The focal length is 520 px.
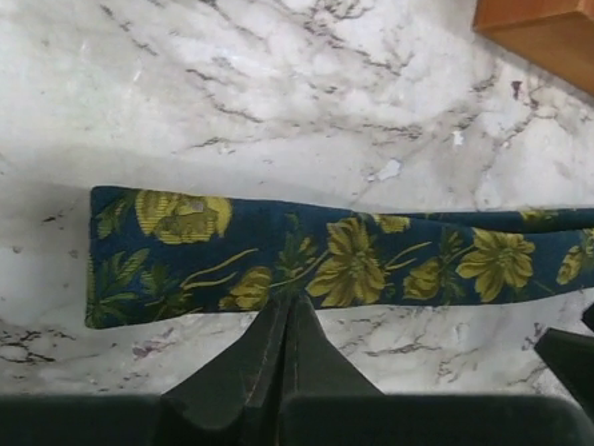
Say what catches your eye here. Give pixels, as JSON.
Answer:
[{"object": "navy tie", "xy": [350, 263]}]

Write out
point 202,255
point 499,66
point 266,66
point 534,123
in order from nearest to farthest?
1. point 202,255
2. point 266,66
3. point 499,66
4. point 534,123

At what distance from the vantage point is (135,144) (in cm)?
15.8

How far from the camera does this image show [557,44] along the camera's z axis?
0.220 meters

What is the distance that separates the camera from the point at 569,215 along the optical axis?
27.7cm

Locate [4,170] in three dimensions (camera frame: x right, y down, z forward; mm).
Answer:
(-77, -14, 140)

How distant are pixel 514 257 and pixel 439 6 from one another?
0.115 meters

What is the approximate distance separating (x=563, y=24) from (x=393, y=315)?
135mm

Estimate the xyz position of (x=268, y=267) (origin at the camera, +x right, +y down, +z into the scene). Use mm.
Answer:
(-9, 14, 166)

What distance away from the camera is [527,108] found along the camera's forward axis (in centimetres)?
25.5

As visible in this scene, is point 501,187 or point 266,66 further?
point 501,187

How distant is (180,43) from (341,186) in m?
0.077

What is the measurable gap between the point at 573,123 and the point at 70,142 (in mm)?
251

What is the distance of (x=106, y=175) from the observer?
15.5 centimetres

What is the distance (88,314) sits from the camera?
5.52 inches

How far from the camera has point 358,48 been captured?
7.69 inches

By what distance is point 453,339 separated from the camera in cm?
25.2

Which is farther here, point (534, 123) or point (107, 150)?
point (534, 123)
